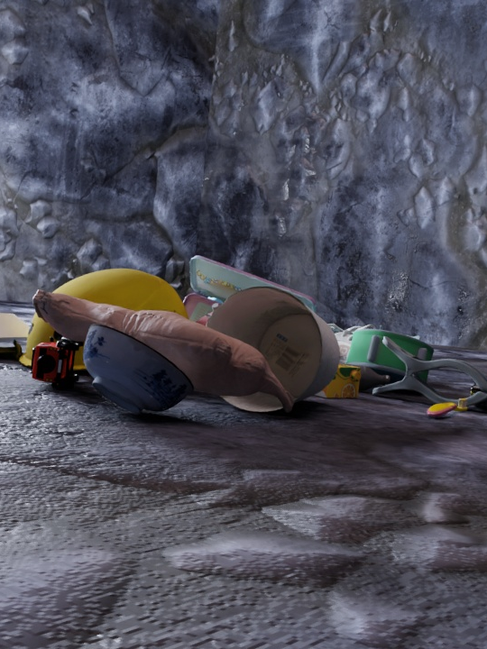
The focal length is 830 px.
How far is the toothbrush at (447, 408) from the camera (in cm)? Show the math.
Opposite edges: (426, 412), (466, 405)
Physical size across the line of sight ≈ 5.0 cm
Apparent size = √((466 - 426)² + (412 - 405)²) = 41 px
Distance from the camera = focal length · physical size / apparent size = 830 · 5.0 / 41 = 101.2 cm
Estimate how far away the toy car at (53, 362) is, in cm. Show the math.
Opposite edges: (61, 336), (61, 388)
Physical size across the line of sight ≈ 5.8 cm
Apparent size = 388 - 336 = 52 px
Distance from the camera = focal length · physical size / apparent size = 830 · 5.8 / 52 = 92.6 cm
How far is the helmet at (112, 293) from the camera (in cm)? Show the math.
Opposite edges: (18, 361), (165, 281)
Physical size across the line of sight ≈ 22.9 cm
Apparent size = √((165 - 18)² + (361 - 281)²) = 167 px
Distance from the camera = focal length · physical size / apparent size = 830 · 22.9 / 167 = 113.8 cm
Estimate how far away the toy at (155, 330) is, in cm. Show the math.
Opposite edges: (35, 292), (293, 401)
Physical size across the line of sight ≈ 28.9 cm
Apparent size = √((293 - 35)² + (401 - 292)²) = 280 px
Distance from the camera = focal length · physical size / apparent size = 830 · 28.9 / 280 = 85.7 cm
